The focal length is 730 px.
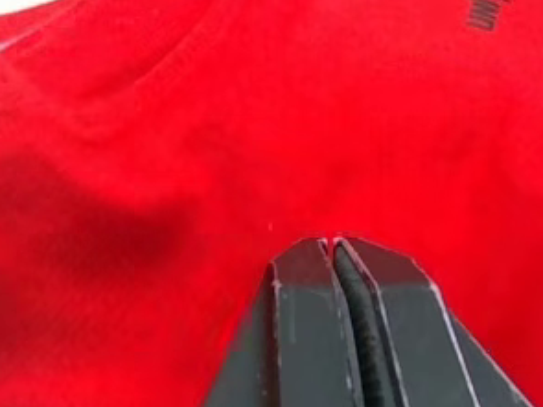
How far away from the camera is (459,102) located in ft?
0.424

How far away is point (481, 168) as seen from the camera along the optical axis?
0.390 feet

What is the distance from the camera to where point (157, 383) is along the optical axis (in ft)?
0.293

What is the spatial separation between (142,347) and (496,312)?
48mm

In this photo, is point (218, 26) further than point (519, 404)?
Yes

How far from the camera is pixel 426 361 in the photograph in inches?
2.61

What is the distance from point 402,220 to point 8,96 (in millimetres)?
65

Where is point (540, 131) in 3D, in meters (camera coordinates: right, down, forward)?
(0.045, -0.012, 0.124)

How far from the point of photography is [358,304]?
0.242 ft

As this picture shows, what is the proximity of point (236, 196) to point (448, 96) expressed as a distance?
0.145 ft

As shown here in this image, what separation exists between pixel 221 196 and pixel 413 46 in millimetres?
53

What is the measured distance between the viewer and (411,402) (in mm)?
63

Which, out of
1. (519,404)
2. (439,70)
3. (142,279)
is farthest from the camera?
(439,70)

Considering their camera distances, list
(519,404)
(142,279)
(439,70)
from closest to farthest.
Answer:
(519,404)
(142,279)
(439,70)

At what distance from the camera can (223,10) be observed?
14.6 cm

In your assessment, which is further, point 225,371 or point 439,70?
point 439,70

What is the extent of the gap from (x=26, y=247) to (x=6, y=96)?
0.031m

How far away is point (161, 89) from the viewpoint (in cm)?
12.8

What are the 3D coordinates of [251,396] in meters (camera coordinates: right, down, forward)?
(-0.002, 0.017, 0.065)

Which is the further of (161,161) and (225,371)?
(161,161)

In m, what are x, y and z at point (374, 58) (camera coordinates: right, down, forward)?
(0.019, -0.027, 0.137)

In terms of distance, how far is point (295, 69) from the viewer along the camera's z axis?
13.5cm

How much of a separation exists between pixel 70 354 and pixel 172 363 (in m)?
0.013
